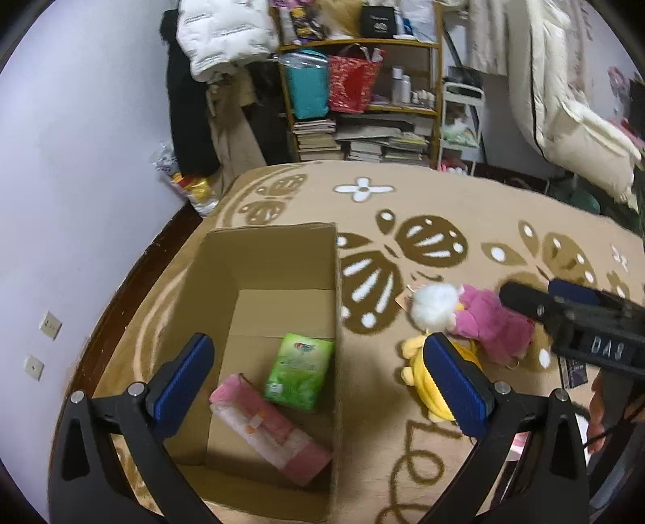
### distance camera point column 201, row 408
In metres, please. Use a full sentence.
The camera is separated from point column 201, row 408 by 0.204 metres.

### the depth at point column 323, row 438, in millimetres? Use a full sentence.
Point column 323, row 438 lies at roughly 199 millimetres from the camera.

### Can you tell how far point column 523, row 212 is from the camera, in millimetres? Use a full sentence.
Looking through the camera, point column 523, row 212 is about 385 millimetres away.

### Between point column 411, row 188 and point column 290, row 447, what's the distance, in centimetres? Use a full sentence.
The actual distance between point column 411, row 188 and point column 290, row 447 is close to 47.1 centimetres.

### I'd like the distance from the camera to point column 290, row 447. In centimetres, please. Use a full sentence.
The estimated depth of point column 290, row 447 from the camera is 17.7 centimetres.

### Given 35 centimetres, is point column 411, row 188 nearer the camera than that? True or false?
False

